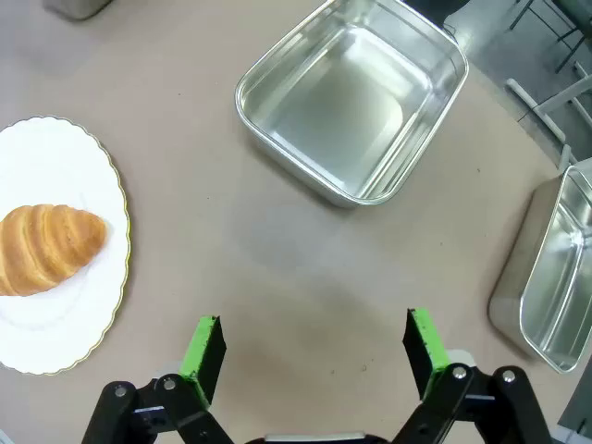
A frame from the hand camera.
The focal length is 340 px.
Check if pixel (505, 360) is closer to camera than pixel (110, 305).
Nope
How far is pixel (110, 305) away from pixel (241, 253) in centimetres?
10.8 cm
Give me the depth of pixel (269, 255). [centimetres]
24.9 cm
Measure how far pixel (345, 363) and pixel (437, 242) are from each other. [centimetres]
12.6 cm
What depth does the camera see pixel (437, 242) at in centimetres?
26.8 cm
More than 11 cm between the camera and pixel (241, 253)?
Yep
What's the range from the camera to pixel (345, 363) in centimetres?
24.6 cm
